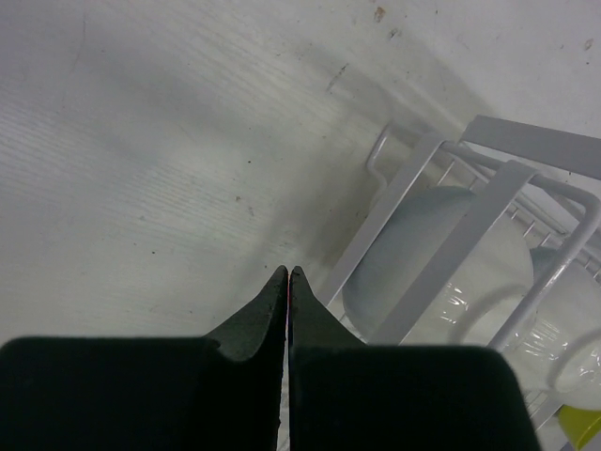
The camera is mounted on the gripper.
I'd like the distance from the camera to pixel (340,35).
19.9 cm

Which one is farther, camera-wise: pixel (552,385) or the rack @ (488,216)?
pixel (552,385)

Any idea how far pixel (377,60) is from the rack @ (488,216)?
11.7 cm

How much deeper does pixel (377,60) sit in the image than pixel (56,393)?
18.2 cm

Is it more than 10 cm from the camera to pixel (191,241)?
yes

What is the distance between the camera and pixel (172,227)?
21.6 cm

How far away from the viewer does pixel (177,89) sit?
18.3 cm

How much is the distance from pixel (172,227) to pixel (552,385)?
27.9 cm

